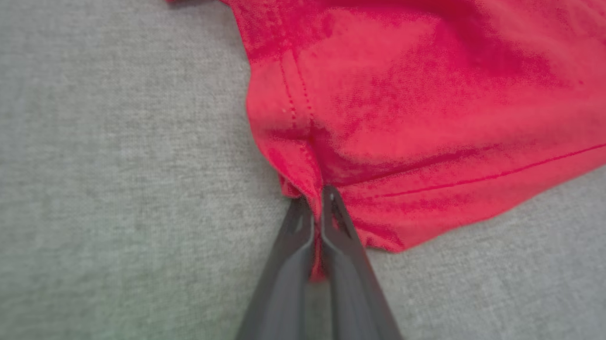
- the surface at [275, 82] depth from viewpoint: 10 centimeters.
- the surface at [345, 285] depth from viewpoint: 7 centimeters.
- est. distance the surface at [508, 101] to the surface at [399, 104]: 5 centimeters.
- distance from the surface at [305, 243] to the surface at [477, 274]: 6 centimeters.
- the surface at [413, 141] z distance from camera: 10 centimeters.
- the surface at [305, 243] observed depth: 7 centimeters.
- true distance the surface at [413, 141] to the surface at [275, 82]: 5 centimeters.
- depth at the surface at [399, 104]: 11 centimeters.
